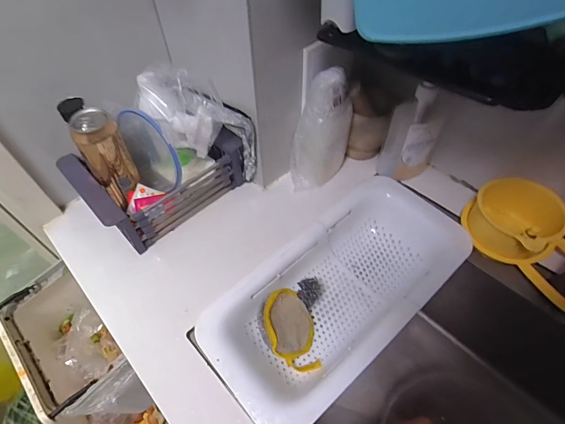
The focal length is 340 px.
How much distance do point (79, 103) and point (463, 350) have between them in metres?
0.78

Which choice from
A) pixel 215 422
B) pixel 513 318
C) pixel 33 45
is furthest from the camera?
pixel 513 318

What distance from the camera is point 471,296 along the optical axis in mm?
573

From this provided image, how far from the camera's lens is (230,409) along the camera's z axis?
0.40 meters

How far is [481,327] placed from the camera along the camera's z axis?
1.930 feet

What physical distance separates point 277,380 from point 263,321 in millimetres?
80

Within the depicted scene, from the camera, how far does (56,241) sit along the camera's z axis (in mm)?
550

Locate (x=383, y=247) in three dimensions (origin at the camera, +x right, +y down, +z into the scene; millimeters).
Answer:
(175, 62, 590)

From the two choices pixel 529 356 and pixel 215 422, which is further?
pixel 529 356

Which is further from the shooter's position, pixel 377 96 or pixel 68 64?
pixel 377 96

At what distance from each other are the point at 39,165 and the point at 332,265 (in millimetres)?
512

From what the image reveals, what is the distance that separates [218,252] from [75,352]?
32.4cm

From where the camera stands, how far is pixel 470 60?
412 mm

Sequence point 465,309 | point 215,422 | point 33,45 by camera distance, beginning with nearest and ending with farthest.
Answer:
point 215,422, point 33,45, point 465,309

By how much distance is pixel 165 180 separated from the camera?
0.60m

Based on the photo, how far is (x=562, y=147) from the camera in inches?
20.44

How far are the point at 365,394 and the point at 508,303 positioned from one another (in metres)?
0.29

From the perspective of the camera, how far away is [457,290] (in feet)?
1.94

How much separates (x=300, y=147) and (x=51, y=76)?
40.3 centimetres

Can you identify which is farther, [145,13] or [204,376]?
[145,13]

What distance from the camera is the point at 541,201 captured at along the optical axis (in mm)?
503

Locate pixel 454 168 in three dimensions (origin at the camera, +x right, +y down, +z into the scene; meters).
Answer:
(0.327, -0.082, 0.659)

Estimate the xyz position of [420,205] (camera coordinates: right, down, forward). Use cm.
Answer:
(22.9, -1.1, 57.0)
